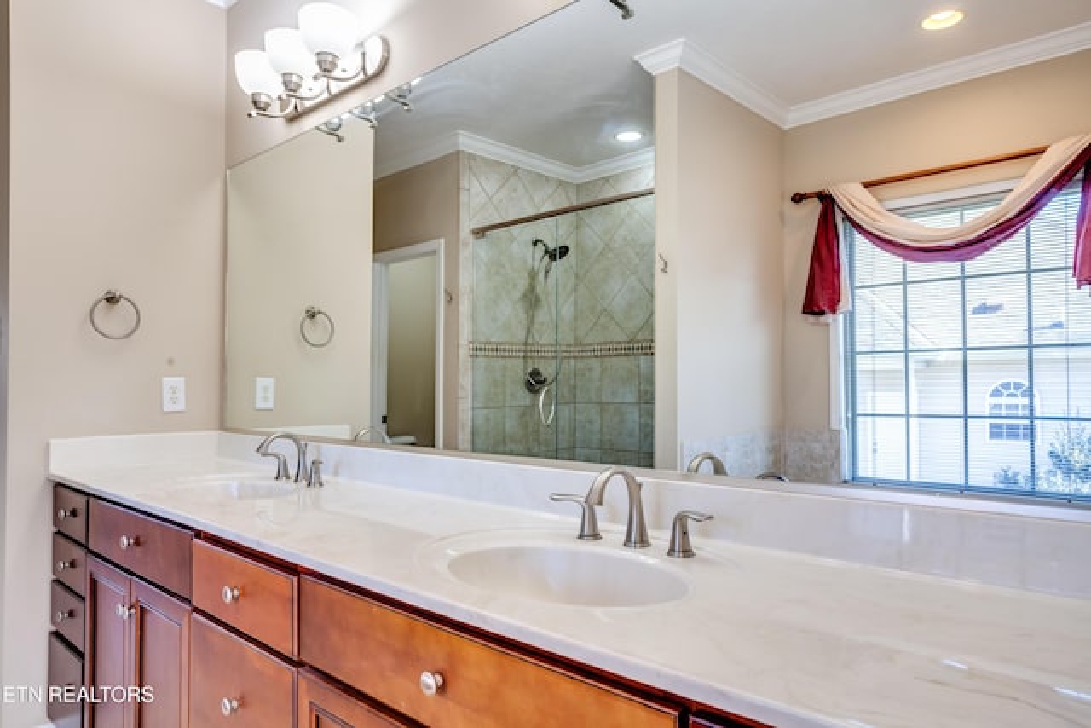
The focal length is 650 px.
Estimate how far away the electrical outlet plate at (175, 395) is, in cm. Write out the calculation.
Endpoints: (173, 376), (174, 412)
Actual span ≈ 12.9 cm
Span in the image = √((174 - 173)² + (412 - 376)²) = 36 px
Distance = focal length · actual span / span in the image = 650 · 12.9 / 36 = 232.9 cm
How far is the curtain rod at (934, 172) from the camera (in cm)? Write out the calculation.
Endpoints: (790, 198), (1044, 151)
Actual span ≈ 37.2 cm
Span in the image = √((1044 - 790)² + (198 - 151)²) = 258 px
Distance = focal length · actual span / span in the image = 650 · 37.2 / 258 = 93.7 cm
